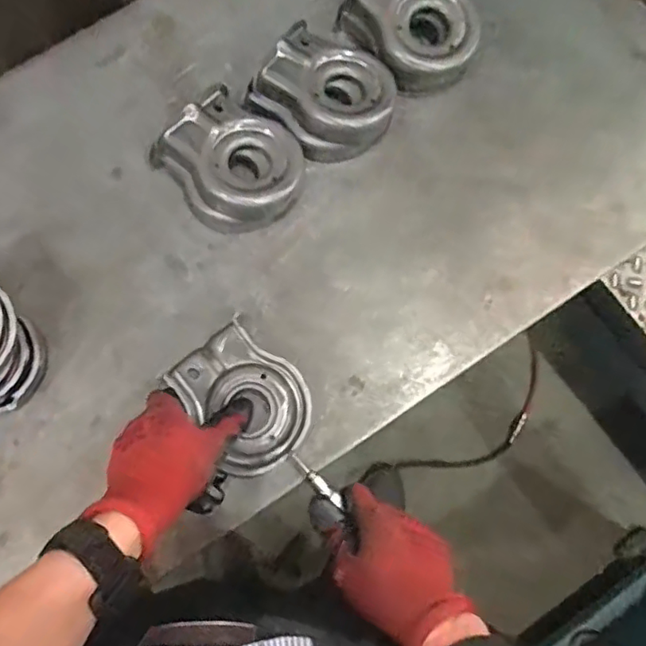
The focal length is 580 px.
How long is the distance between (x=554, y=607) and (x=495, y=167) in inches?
39.30

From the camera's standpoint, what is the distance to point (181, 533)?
490 millimetres

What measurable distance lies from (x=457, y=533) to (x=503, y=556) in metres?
0.117

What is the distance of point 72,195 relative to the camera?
576 millimetres

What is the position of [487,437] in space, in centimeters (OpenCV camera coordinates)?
(36.6, 25.4, 129.5)

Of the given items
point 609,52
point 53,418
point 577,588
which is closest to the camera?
point 53,418

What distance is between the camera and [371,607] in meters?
0.400

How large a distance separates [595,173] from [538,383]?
29.81 inches

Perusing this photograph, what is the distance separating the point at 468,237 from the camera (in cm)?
55.9

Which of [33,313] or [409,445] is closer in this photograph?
[33,313]

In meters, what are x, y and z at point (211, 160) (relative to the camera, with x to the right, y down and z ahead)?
(-0.102, -0.149, 0.533)

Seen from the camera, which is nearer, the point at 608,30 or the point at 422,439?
the point at 608,30

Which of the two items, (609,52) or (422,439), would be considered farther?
(422,439)

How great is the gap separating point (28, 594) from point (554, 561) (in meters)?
1.156

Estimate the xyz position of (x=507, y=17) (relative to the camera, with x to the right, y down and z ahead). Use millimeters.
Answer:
(192, -319, 606)

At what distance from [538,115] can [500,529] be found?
902 mm

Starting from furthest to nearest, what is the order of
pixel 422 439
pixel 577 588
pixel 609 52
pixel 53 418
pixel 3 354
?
pixel 422 439, pixel 577 588, pixel 609 52, pixel 53 418, pixel 3 354

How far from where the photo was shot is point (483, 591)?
118.4 centimetres

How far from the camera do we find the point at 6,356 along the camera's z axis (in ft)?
1.541

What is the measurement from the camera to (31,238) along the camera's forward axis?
560 mm

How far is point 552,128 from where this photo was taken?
58.7 centimetres

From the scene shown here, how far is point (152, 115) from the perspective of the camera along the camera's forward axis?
1.936 feet

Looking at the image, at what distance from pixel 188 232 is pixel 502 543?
986mm
